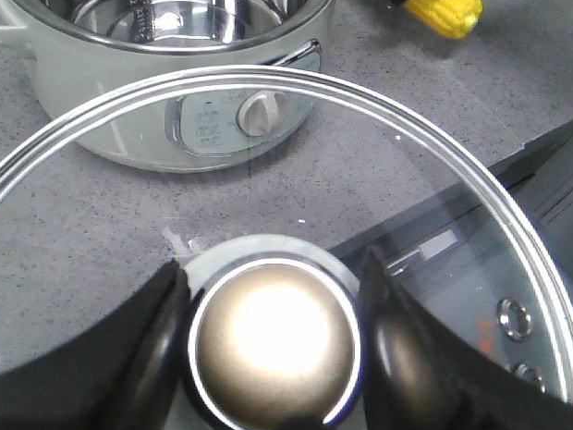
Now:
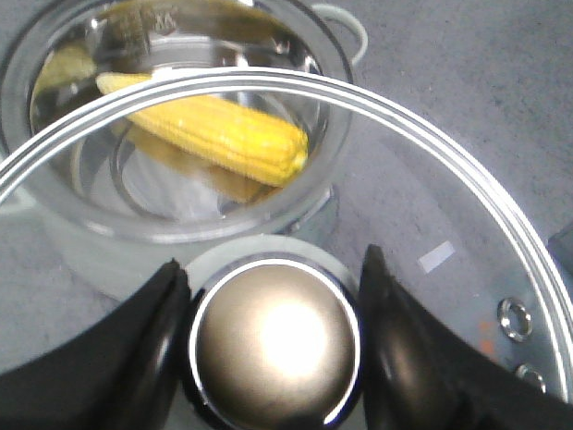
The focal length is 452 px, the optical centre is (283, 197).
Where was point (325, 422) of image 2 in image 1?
moved
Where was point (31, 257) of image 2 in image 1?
[23, 133]
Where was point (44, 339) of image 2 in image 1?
[33, 201]
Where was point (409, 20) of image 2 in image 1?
out of view
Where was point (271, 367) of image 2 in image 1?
moved
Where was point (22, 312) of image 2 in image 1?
hidden
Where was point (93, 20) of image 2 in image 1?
out of view
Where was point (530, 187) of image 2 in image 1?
[508, 101]
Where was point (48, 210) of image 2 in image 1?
[42, 28]
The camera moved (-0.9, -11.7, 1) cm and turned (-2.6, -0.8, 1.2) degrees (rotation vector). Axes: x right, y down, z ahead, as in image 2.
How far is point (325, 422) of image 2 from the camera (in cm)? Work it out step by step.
Same point in image 1: it moved, so can't triangulate
Depth by eye ≈ 9.8 cm
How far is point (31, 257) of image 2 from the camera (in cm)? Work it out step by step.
Same point in image 1: (23, 133)
Lens distortion: small
Corrected for the turn = (23, 133) rotated by (2.6, 0.8, -1.2) degrees = (28, 118)
Shift in y = 118 - 257 = -139 px
Pixels from centre = 118 - 197 = -79 px
Depth = (focal length * move down - pixels from centre * move ahead) / shift = (452 * (-11.7) - (-79) * 1) / (-139) = (-5288.4 - (-79)) / (-139) = -5209.4 / (-139) = 37.5 cm
